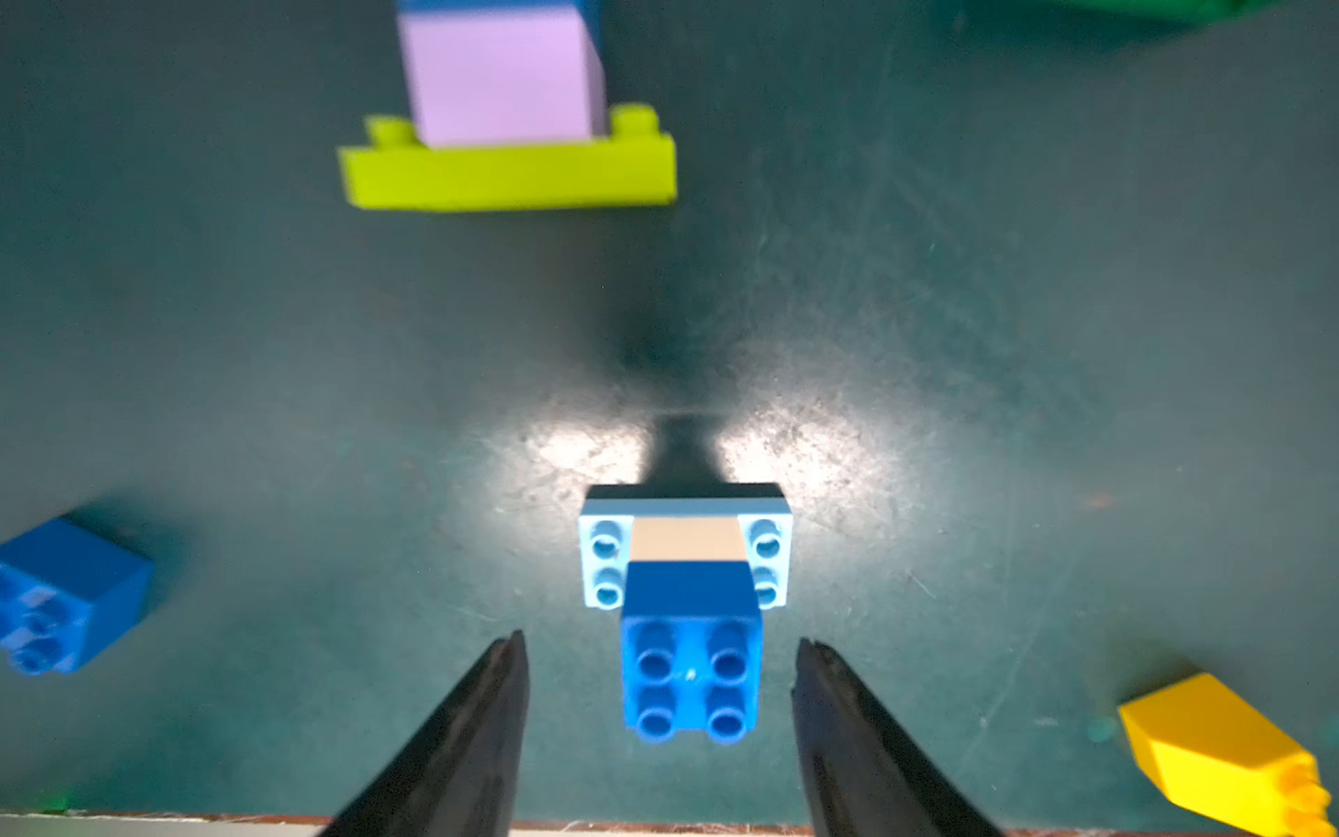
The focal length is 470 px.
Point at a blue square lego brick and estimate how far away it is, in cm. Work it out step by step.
Location: (690, 602)
Edges: (622, 652), (761, 651)
Size in the image = √((761 − 622)² + (652 − 651)²) = 139 px
True size ≈ 3.0 cm
Distance = focal length × true size / size in the image = 470 × 3.0 / 139 = 10.1 cm
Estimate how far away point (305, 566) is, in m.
0.154
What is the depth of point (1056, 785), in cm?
17.9
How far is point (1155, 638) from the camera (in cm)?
15.7
